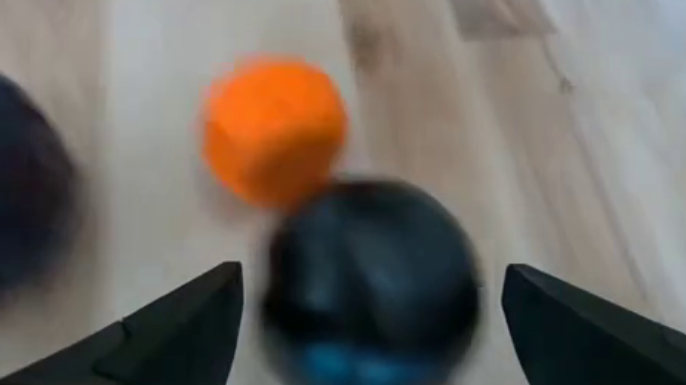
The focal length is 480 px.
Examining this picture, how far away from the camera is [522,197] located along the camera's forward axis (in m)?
0.161

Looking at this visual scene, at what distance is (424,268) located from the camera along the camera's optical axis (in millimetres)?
98

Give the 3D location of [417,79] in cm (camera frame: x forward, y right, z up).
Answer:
(17.8, 2.7, 4.1)

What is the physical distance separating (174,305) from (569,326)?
67 mm

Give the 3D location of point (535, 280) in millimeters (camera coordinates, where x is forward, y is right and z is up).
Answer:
(96, 38, -17)

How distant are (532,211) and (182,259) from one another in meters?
0.112

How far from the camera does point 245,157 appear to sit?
125 millimetres

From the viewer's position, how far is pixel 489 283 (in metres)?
0.149

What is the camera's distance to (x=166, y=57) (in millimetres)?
173

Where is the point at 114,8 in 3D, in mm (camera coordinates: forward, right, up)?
(180, -86, 70)

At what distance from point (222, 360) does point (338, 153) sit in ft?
0.229

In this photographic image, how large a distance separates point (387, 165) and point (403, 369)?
80 millimetres

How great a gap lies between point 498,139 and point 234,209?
0.305ft

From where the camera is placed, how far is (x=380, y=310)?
0.312ft

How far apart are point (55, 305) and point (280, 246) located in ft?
0.255

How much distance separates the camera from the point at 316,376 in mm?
94

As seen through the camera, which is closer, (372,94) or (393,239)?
(393,239)

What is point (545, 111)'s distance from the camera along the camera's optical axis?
176mm

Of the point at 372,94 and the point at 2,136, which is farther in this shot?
the point at 372,94

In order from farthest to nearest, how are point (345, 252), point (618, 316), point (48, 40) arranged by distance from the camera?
1. point (48, 40)
2. point (345, 252)
3. point (618, 316)

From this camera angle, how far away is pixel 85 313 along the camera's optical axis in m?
0.135

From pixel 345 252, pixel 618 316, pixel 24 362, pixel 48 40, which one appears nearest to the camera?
pixel 618 316

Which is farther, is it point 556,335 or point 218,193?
point 218,193
